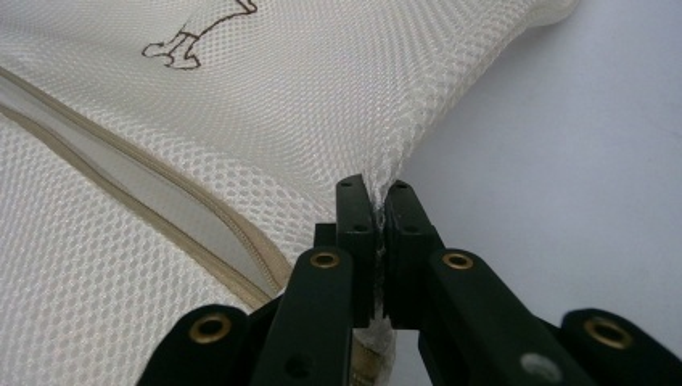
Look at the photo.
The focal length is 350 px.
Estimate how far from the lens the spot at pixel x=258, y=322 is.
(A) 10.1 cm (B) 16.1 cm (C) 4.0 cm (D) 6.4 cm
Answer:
(D) 6.4 cm
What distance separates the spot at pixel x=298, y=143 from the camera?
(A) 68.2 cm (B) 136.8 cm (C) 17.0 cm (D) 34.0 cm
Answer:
(C) 17.0 cm
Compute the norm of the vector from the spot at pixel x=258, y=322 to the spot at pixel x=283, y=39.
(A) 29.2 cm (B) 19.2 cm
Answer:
(B) 19.2 cm
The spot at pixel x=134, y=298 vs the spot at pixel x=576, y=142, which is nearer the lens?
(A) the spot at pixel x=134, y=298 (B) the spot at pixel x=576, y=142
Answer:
(A) the spot at pixel x=134, y=298
